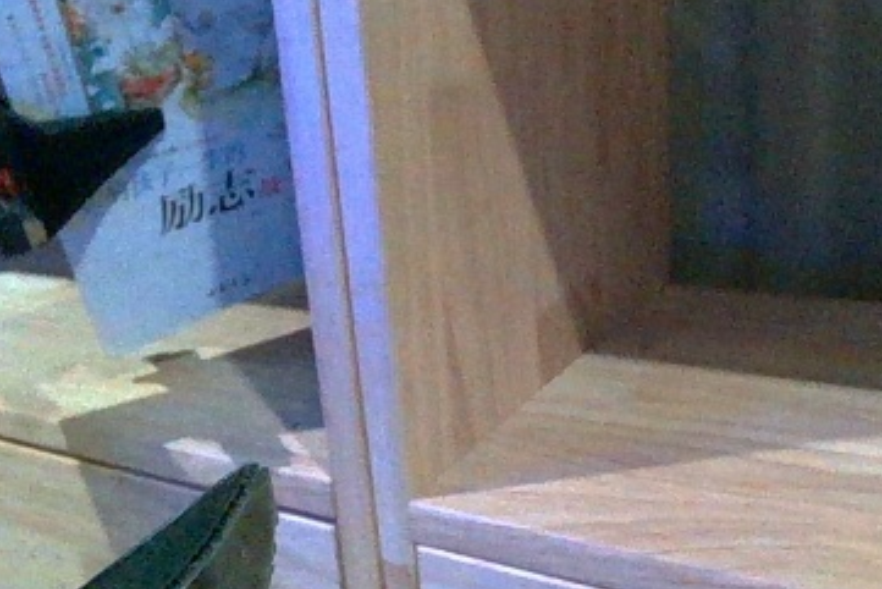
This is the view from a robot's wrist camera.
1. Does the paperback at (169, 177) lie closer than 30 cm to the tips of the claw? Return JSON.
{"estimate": false}
